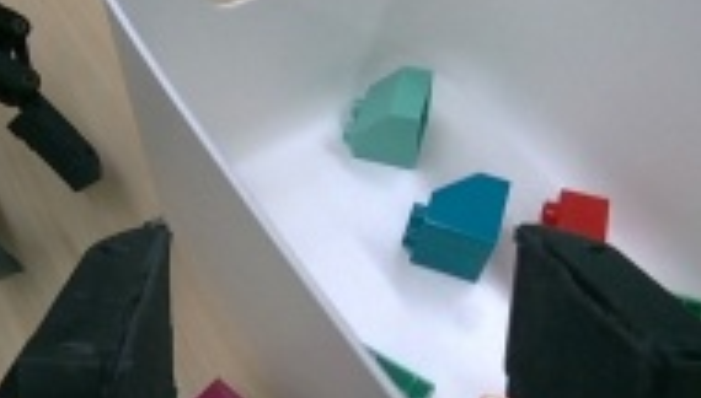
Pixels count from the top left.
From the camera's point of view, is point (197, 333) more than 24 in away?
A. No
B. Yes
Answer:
A.
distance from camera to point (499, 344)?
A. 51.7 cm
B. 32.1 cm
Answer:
B.
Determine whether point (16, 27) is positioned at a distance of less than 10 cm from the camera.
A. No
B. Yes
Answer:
A.
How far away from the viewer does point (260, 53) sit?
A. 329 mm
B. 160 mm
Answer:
A.
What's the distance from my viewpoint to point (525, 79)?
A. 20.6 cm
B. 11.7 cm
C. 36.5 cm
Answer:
C.
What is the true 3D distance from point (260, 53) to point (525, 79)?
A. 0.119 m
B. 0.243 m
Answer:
A.
